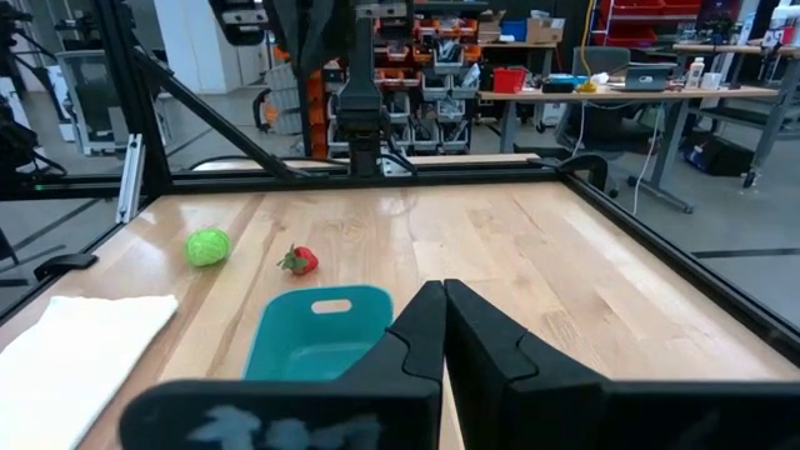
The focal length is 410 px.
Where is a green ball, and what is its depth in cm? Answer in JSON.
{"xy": [206, 249], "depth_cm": 48.0}
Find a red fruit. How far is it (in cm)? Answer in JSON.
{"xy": [298, 261], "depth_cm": 46.9}
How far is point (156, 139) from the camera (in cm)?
67.4
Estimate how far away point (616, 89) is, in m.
2.39
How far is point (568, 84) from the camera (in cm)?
237.4
